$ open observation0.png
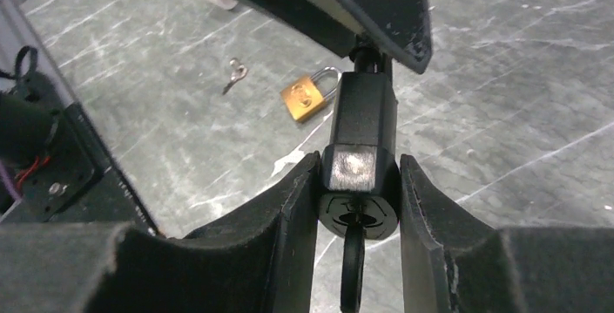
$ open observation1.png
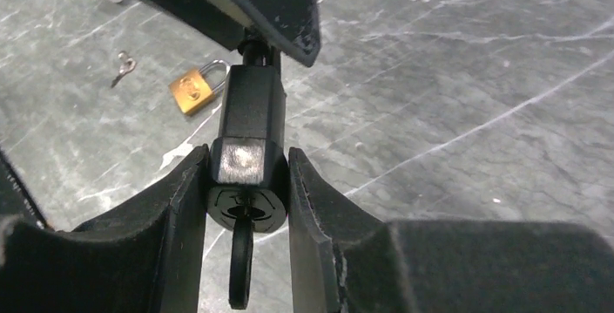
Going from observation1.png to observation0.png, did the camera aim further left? Yes.
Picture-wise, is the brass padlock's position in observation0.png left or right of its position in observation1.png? Right.
